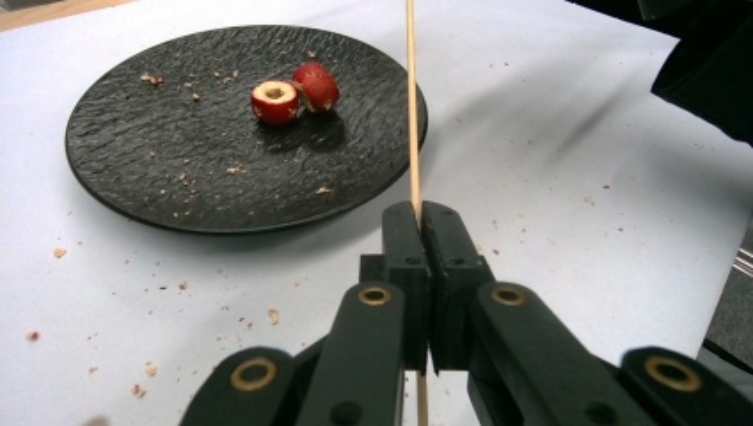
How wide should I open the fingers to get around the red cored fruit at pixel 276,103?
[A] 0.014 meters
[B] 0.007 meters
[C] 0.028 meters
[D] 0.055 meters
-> C
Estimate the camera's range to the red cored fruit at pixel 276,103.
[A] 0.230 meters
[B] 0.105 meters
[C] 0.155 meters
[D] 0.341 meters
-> A
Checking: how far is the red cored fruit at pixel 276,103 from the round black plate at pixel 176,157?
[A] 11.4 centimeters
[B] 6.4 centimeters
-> B
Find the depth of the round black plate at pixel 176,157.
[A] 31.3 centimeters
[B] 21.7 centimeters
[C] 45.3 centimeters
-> B
